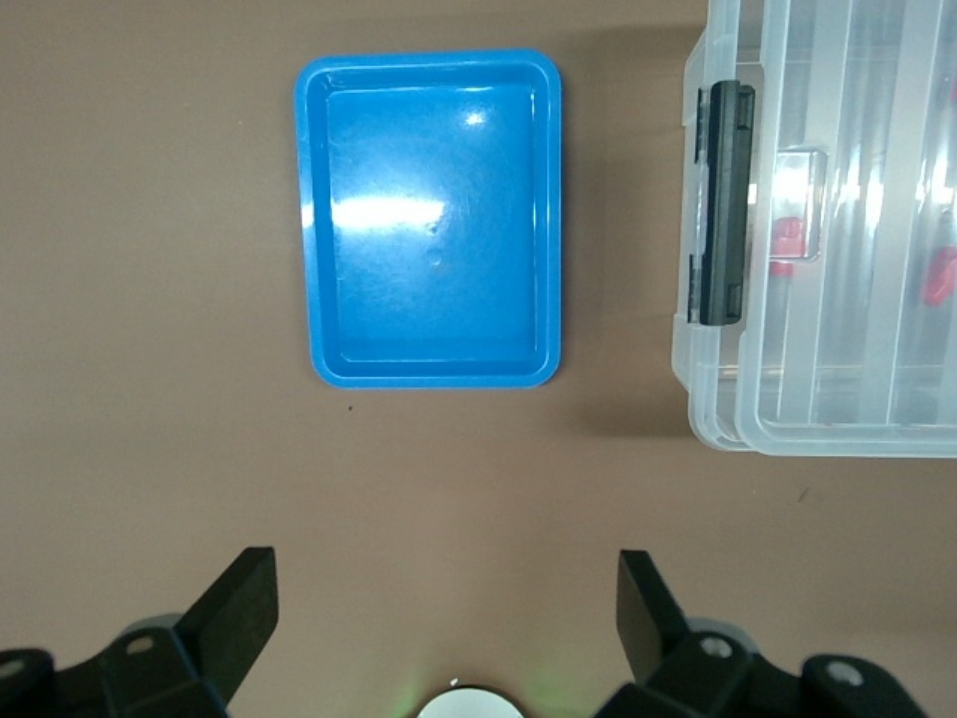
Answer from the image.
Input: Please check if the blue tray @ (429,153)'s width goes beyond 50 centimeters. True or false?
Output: false
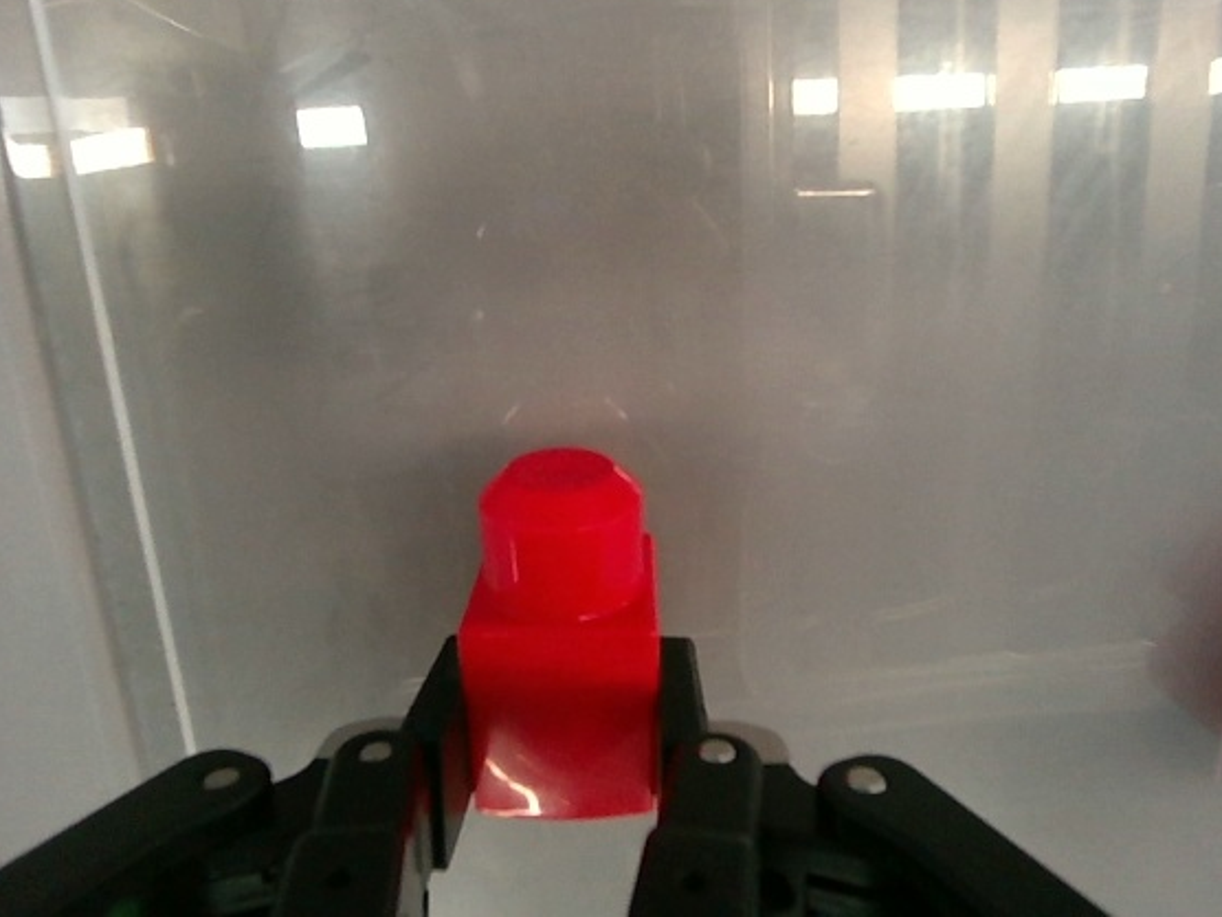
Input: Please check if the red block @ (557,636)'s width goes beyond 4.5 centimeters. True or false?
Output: false
